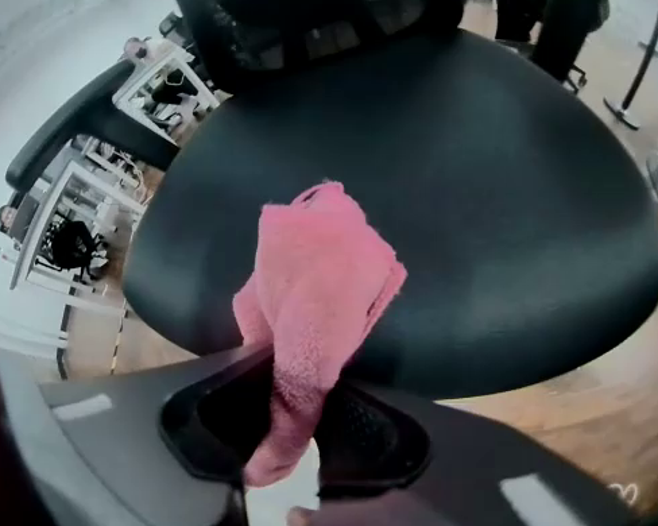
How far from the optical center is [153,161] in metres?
0.230

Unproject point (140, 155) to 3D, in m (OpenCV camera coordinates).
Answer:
(-0.295, -0.169, 0.213)

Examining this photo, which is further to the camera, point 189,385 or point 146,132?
point 146,132

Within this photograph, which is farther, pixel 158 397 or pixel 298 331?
pixel 298 331

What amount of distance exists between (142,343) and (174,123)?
2.642m

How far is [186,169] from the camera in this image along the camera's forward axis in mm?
198

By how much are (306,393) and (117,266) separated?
2.066 meters

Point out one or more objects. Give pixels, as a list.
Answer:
- seat [490, 178]
- cloth [317, 291]

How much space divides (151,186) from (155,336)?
147.5 cm

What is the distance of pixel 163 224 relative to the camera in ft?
0.550

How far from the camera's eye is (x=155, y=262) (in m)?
0.151

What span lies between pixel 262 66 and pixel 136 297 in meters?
0.419

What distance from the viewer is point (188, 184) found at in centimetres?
18.2

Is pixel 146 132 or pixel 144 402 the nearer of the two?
pixel 144 402

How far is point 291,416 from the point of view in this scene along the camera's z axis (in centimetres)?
8.1

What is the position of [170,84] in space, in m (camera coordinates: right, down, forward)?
(-1.362, -1.594, 1.068)

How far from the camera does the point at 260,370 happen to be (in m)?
0.080

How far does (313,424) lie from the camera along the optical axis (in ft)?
0.275
